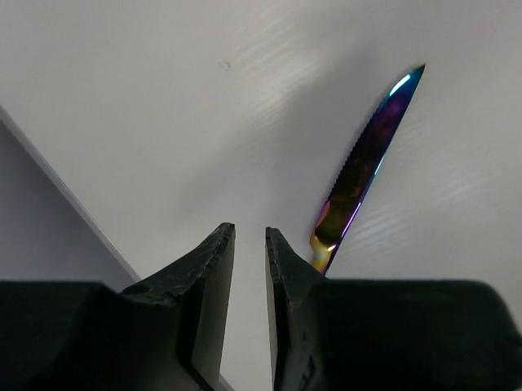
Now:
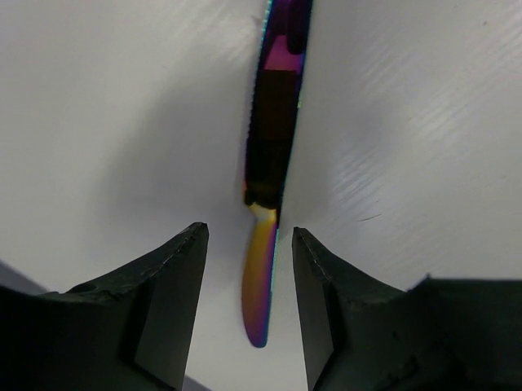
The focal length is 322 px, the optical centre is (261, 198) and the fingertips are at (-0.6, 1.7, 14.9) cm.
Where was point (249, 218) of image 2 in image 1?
[310, 254]
